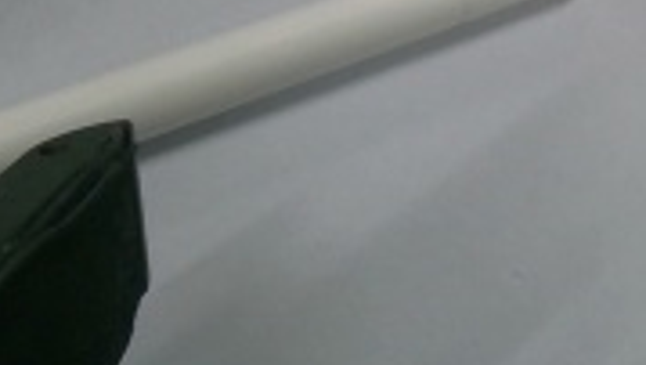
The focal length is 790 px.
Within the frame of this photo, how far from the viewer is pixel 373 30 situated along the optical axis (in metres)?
0.138

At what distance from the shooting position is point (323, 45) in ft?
0.448

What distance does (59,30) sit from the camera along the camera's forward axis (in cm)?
14.5

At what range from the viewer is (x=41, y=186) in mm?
79

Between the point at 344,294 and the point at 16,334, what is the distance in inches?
2.64

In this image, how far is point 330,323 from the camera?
0.127m

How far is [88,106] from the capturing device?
0.426 feet

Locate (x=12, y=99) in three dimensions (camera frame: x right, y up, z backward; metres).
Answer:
(-0.054, 0.015, -0.140)

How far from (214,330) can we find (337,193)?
0.030 metres

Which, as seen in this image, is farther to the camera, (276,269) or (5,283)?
(276,269)

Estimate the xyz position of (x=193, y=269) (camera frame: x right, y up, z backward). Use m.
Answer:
(-0.021, -0.014, -0.130)

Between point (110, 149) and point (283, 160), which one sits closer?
point (110, 149)

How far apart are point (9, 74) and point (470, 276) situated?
0.288ft

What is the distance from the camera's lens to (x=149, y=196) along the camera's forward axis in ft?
0.440

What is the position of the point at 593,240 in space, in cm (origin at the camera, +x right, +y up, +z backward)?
(4.7, -1.0, -13.4)

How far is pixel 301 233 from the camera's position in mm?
133

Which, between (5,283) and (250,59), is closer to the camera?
(5,283)

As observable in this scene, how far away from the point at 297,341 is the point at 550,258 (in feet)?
0.146

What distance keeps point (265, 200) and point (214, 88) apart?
0.021 meters

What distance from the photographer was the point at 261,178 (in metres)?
0.136

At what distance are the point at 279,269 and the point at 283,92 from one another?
3.3 cm
